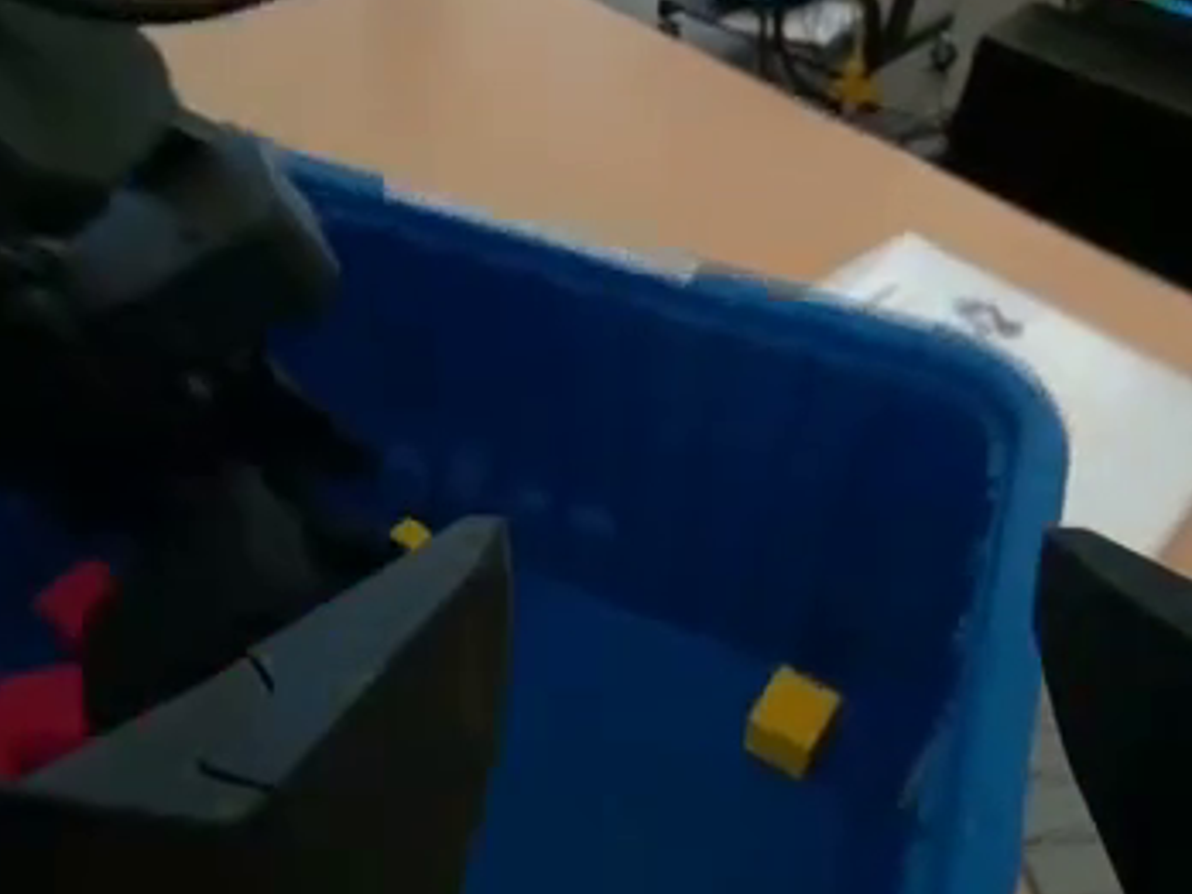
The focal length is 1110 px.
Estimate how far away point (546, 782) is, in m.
0.477
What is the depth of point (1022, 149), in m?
1.734
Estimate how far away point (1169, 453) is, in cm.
73.6
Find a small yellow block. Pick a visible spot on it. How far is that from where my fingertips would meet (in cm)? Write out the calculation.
Where the fingertips would meet: pixel (775, 563), depth ~ 10.9 cm
Small yellow block: pixel (789, 717), depth ~ 47.8 cm
Ahead = object depth - fingertip depth = 47.8 - 10.9 = 36.9 cm
Right of the fingertips ~ 4.2 cm
Down from the fingertips ~ 12.9 cm
Total distance = sqrt(ahead**2 + right**2 + down**2) = sqrt(36.9**2 + 4.2**2 + 12.9**2) = 39.3 cm
